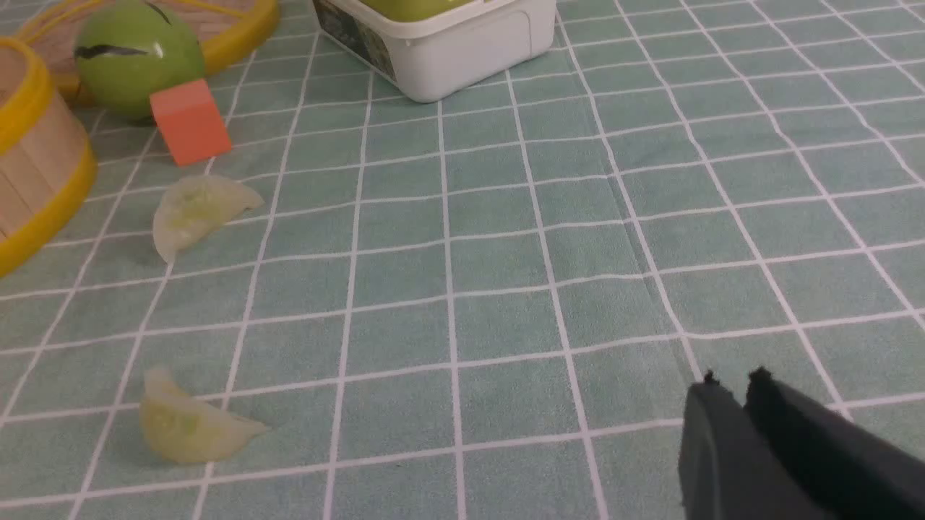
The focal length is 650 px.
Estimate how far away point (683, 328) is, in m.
0.28
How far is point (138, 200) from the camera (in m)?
0.39
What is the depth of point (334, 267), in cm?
32.9
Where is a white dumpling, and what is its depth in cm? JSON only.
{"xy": [204, 201], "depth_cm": 35.7}
